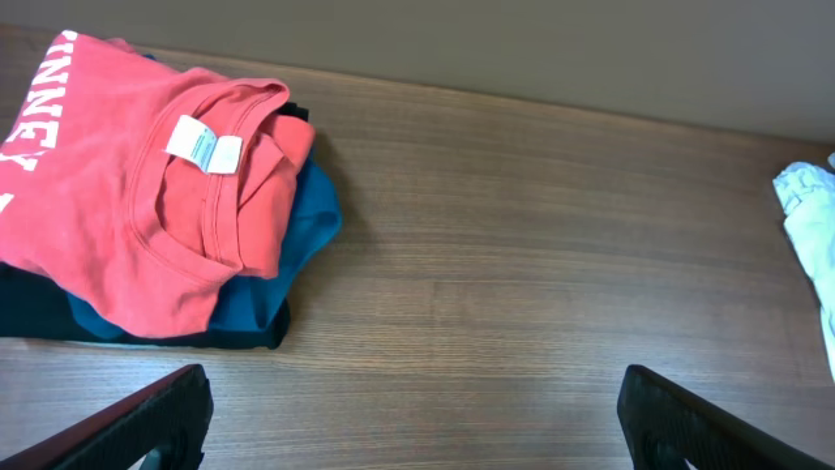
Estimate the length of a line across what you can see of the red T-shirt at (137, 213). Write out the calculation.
True size ≈ 21.2 cm
Endpoints: (110, 320), (175, 72)
Size in pixels = √((175 - 110)² + (320 - 72)²) = 256 px
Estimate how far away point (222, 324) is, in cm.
34.8
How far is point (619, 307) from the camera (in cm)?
51.8
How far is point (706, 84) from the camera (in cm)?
58.0
